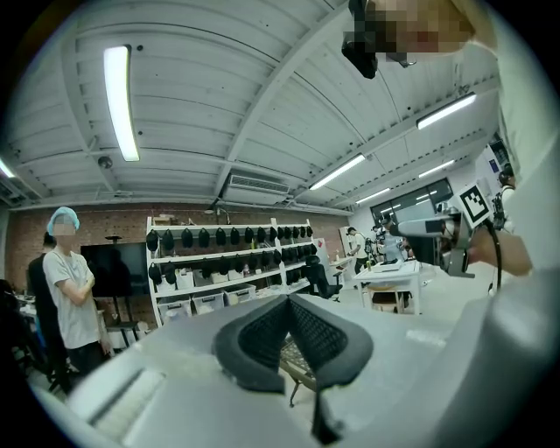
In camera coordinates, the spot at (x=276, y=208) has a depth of 3.46m.
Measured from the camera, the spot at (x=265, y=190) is 2.59m away.
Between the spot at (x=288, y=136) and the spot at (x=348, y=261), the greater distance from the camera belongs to the spot at (x=348, y=261).
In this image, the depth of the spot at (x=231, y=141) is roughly 1.58m.
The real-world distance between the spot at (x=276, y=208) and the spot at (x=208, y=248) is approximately 1.95m.
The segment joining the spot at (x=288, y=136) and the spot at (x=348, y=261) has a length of 3.84m.
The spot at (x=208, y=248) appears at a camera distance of 2.21m.
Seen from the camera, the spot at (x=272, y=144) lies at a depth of 1.82m.
